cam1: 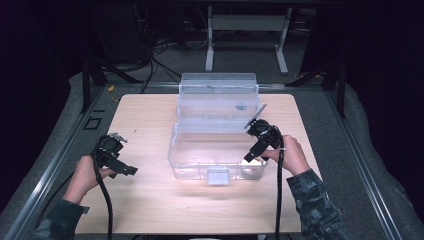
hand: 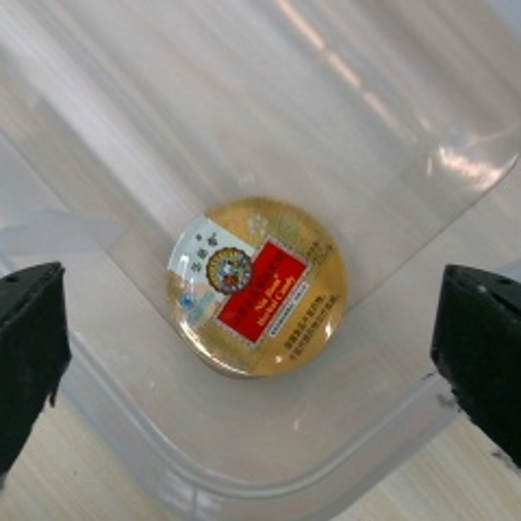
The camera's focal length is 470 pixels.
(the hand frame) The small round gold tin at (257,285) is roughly 6.7 centimeters across.
